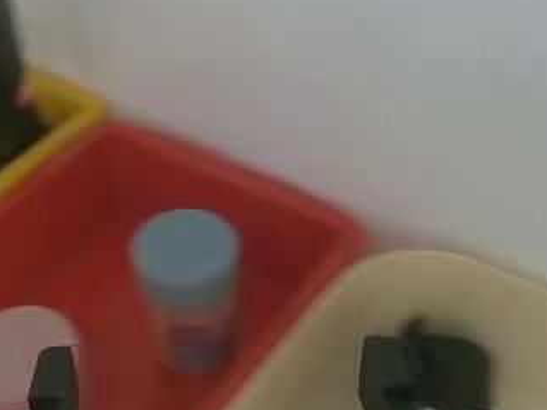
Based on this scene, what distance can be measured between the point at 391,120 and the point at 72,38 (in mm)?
213

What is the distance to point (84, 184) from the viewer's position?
399 mm

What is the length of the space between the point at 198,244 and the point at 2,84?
153mm

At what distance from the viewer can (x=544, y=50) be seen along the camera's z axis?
27.6cm

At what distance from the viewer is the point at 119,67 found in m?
0.410

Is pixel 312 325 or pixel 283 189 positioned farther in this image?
pixel 283 189

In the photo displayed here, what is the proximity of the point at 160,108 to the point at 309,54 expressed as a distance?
118mm

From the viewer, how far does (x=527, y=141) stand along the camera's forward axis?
301 millimetres

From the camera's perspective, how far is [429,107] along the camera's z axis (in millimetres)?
315

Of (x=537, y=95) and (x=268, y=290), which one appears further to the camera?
(x=268, y=290)

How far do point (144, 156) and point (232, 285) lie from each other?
0.118m

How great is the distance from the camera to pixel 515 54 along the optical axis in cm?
28.2

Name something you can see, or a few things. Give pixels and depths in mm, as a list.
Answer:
- bag (460,361): 324 mm

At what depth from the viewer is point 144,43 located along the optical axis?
0.386m

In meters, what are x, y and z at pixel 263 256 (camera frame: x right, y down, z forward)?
(-0.007, 0.030, 0.388)

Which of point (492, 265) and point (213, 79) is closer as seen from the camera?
point (492, 265)

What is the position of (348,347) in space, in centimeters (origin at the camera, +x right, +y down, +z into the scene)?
(3.7, 7.1, 34.1)

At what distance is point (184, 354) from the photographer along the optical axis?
33.5 centimetres
